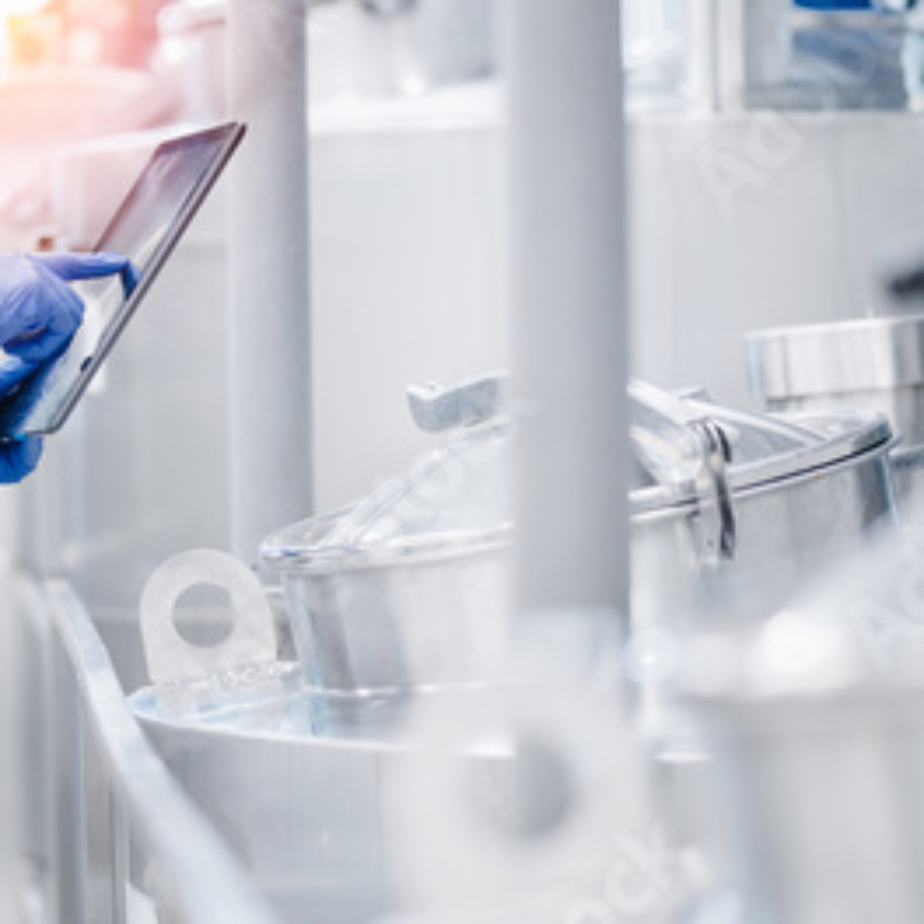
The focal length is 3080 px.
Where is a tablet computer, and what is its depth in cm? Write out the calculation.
Position in the image: (148, 257)
Edge pixels: (5, 442), (225, 124)
Span in pixels = sqrt((225 - 5)^2 + (442 - 124)^2) = 387 px
True span ≈ 25.2 cm
Distance = focal length * true span / span in pixels = 3080 * 25.2 / 387 = 200.6 cm
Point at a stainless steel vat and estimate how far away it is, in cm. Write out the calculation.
Position in the image: (684, 540)
Edge pixels: (285, 603), (887, 470)
Span in pixels = sqrt((887 - 285)^2 + (603 - 470)^2) = 617 px
True span ≈ 36.7 cm
Distance = focal length * true span / span in pixels = 3080 * 36.7 / 617 = 183.2 cm
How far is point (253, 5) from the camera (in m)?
2.368
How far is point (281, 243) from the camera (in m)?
2.395
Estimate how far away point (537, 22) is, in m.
1.434
